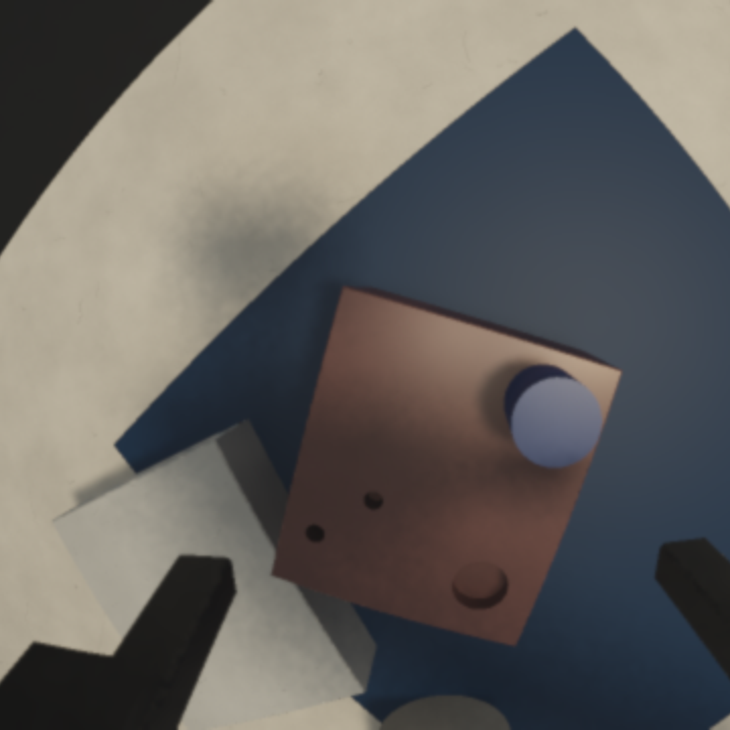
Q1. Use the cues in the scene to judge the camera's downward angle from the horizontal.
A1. 78 deg

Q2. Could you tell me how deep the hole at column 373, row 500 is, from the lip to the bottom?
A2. 0.9 centimetres

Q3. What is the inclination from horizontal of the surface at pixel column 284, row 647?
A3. 0 deg

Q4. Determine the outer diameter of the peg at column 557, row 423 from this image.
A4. 2.6 centimetres

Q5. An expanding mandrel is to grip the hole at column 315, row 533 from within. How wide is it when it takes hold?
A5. 0.7 centimetres

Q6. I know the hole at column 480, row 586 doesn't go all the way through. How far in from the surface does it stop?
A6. 0.8 centimetres

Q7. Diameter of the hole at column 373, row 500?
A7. 0.7 centimetres

